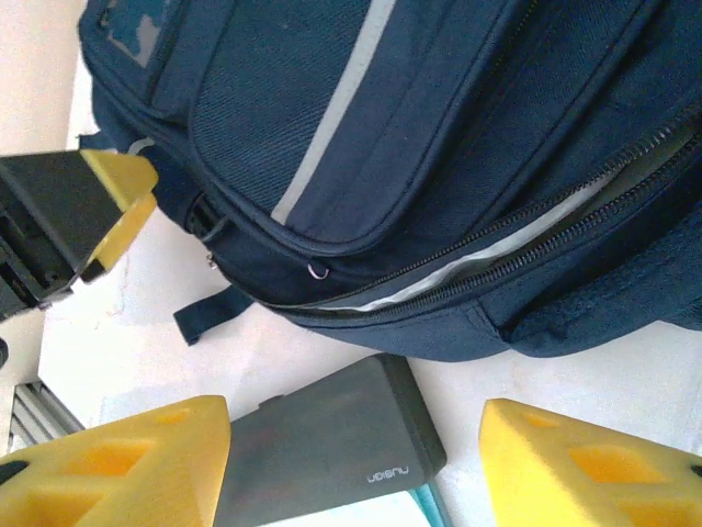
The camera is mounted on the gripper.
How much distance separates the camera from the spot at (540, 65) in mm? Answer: 158 mm
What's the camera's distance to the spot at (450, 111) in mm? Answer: 162 mm
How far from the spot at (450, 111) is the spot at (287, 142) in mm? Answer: 83 mm
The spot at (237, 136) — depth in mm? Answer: 231 mm
